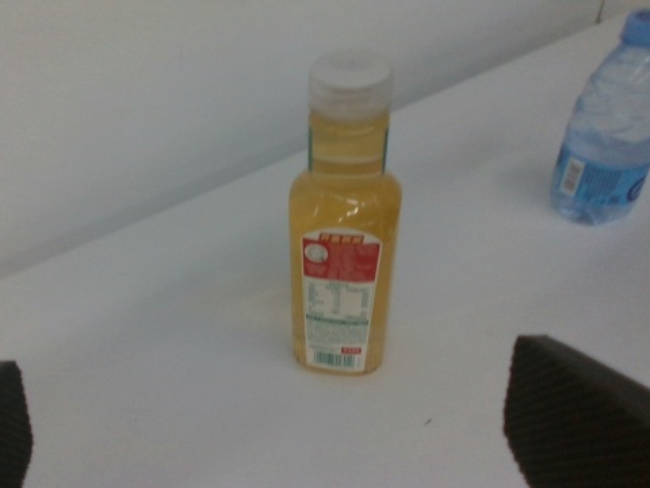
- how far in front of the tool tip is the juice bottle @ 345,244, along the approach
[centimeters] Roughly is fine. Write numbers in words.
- Twenty centimetres
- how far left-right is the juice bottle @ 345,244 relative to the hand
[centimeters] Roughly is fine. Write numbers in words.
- Right five centimetres
